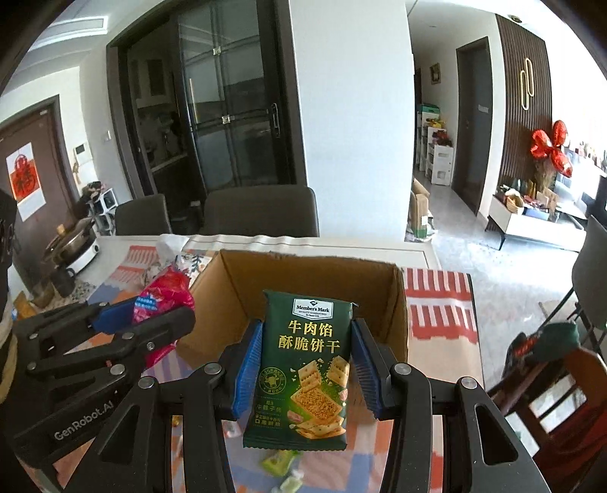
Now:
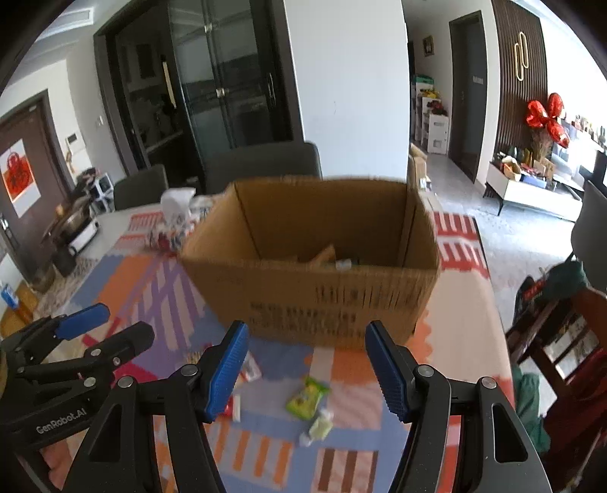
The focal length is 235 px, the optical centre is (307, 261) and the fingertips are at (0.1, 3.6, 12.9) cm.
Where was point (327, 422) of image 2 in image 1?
[297, 481]
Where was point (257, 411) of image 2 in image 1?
[236, 463]
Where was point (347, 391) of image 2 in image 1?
[318, 456]
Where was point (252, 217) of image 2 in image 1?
[239, 282]
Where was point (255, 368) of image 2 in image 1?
[237, 428]
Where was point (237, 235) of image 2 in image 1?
[224, 300]
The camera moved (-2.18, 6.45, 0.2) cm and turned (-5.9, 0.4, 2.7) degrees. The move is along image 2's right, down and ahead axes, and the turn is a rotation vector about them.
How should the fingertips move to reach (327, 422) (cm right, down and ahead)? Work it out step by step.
Match in image 1: (297, 481)
Lens distortion: too large to triangulate
Depth ≈ 19.9 cm
Right of the camera ≈ 2.1 cm
Down from the camera ≈ 16.6 cm
Offset = (right, down, depth) - fingertips = (2.1, 16.6, 19.9) - (0.1, 3.6, 12.9) = (2.0, 13.0, 7.0) cm
Would closing now pinch that exact spot? no
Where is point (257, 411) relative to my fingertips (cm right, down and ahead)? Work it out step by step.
Match in image 1: (236, 463)
Lens distortion: too large to triangulate
Depth ≈ 21.8 cm
Right of the camera ≈ -5.5 cm
Down from the camera ≈ 16.7 cm
Offset = (right, down, depth) - fingertips = (-5.5, 16.7, 21.8) - (0.1, 3.6, 12.9) = (-5.6, 13.1, 8.9) cm
Would closing now pinch that exact spot? no
